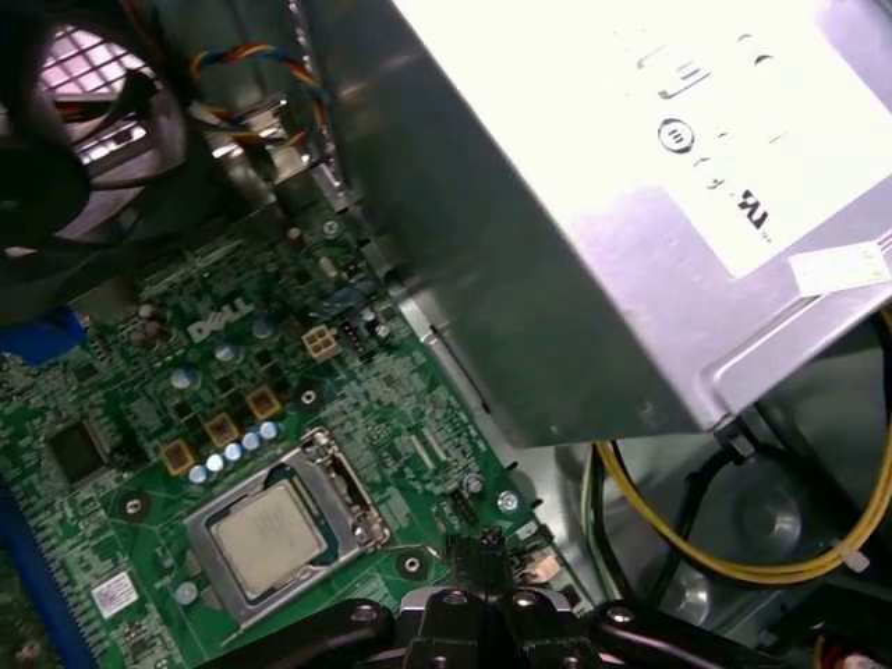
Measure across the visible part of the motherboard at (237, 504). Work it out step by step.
Real size: about 16.0 cm
Edges: (64, 599), (452, 387)
Apparent size = sqrt((452 - 64)^2 + (599 - 387)^2) = 442 px
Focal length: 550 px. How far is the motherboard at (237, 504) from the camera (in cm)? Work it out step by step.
Depth = focal length * real size / apparent size = 550 * 16.0 / 442 = 19.9 cm
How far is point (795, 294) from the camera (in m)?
0.086
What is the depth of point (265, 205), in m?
0.203
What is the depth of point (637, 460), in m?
0.230
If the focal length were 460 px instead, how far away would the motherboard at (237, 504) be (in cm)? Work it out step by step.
Depth = focal length * real size / apparent size = 460 * 16.0 / 442 = 16.7 cm
